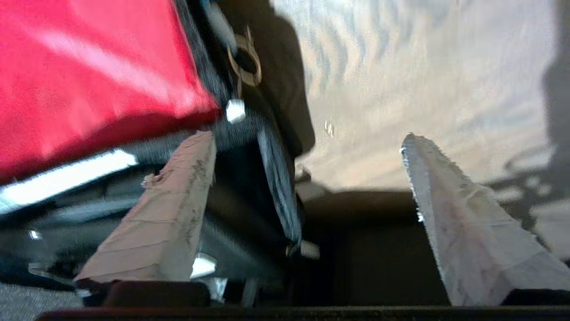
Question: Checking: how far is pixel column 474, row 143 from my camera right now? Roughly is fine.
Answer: ~37 centimetres.

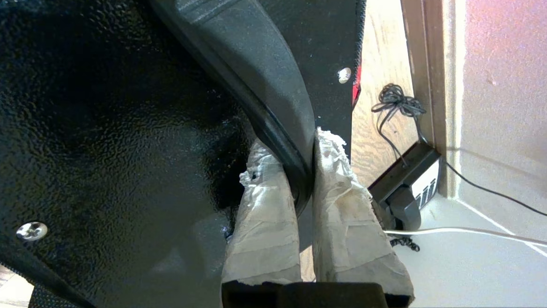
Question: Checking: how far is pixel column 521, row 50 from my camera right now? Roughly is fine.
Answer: ~33 centimetres.

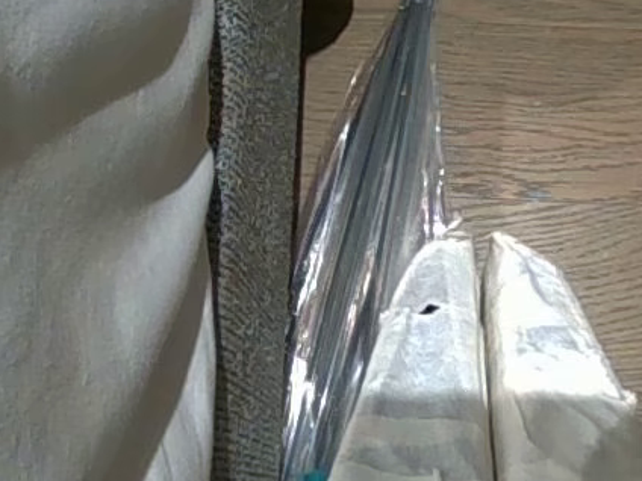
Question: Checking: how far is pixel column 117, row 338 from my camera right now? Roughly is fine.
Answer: ~26 centimetres.

